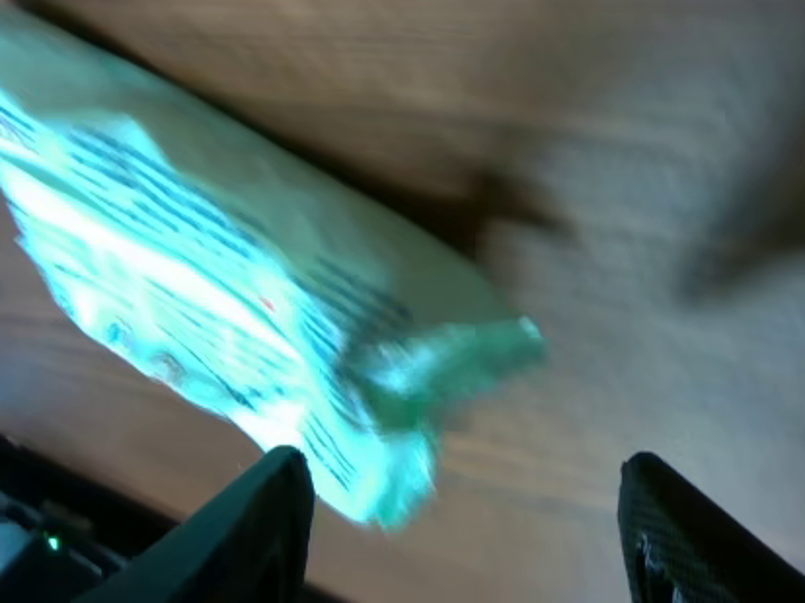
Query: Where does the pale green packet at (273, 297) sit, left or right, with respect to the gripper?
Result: left
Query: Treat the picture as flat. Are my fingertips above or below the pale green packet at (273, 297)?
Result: below
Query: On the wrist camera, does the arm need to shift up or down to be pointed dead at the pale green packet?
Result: up
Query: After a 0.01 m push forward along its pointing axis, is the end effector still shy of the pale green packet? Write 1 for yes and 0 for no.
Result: 1
